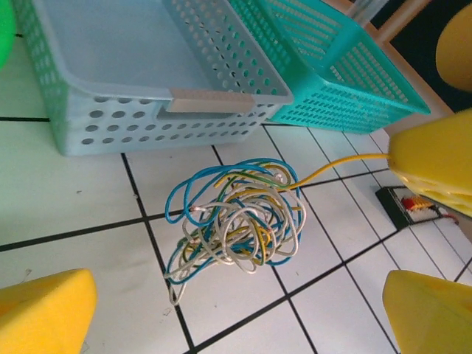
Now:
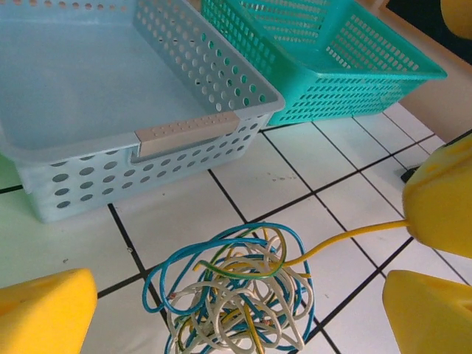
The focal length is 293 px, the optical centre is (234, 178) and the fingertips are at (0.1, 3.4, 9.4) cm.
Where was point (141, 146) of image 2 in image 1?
[173, 102]
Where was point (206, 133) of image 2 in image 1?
[225, 107]
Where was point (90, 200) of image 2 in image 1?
[109, 144]
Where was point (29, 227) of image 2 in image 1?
[52, 157]
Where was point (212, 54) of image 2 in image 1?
[235, 44]
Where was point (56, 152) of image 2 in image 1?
[103, 87]
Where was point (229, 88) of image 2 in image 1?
[245, 77]
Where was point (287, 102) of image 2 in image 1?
[295, 99]
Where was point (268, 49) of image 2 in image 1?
[285, 51]
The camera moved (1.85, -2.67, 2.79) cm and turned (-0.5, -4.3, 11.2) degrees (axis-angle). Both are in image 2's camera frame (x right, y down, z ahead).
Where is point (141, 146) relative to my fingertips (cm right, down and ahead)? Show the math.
Same point in image 1: (173, 102)
Lens distortion: small
With the camera's turn undone = (173, 102) rotated by (0.5, 4.3, -11.2) degrees = (182, 111)
Parallax in x = 182 - 141 = 41 px
Pixels from centre = 182 - 234 = -52 px
Depth = (focal length * move right - pixels from centre * move ahead) / parallax = (293 * 1.85 - (-52) * 2.79) / 41 = (542.05 - (-145.08)) / 41 = 687.13 / 41 = 16.8 cm
Right of the camera = (x - centre x) * depth / focal length = (141 - 234) * 16.8 / 293 = -5.3 cm
Down from the camera = (y - centre y) * depth / focal length = (146 - 178) * 16.8 / 293 = -1.8 cm
Offset = (right, down, depth) - fingertips = (-5.3, -1.8, 16.8) - (0.1, 3.4, 9.4) = (-5.4, -5.2, 7.4) cm
Is that point where the fingertips would close? no
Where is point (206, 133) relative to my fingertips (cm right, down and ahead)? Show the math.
Same point in image 1: (225, 107)
Lens distortion: small
With the camera's turn undone = (225, 107) rotated by (0.5, 4.3, -11.2) degrees = (233, 105)
Parallax in y = 105 - 133 = -28 px
Pixels from centre = 105 - 178 = -73 px
Depth = (focal length * move down - pixels from centre * move ahead) / parallax = (293 * (-2.67) - (-73) * 2.79) / (-28) = (-782.31 - (-203.67)) / (-28) = -578.64 / (-28) = 20.7 cm
Right of the camera = (x - centre x) * depth / focal length = (206 - 234) * 20.7 / 293 = -2.0 cm
Down from the camera = (y - centre y) * depth / focal length = (133 - 178) * 20.7 / 293 = -3.2 cm
Offset = (right, down, depth) - fingertips = (-2.0, -3.2, 20.7) - (0.1, 3.4, 9.4) = (-2.1, -6.6, 11.3) cm
Is that point where the fingertips would close? no
